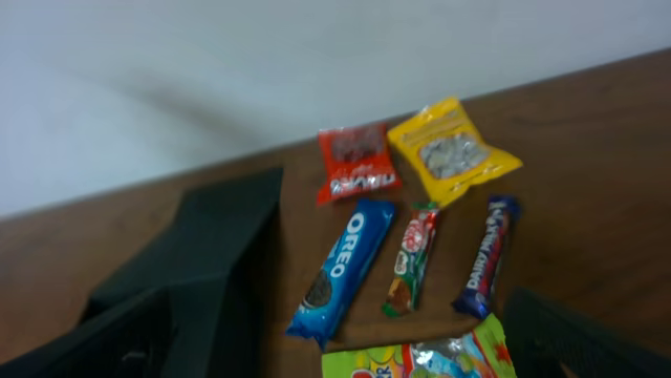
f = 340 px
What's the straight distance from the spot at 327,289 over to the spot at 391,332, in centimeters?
Looks like 7.7 cm.
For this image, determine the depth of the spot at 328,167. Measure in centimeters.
Estimated at 49.0 cm.
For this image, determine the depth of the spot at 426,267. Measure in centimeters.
The spot at 426,267 sits about 37.5 cm away.
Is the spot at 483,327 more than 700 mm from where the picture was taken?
No
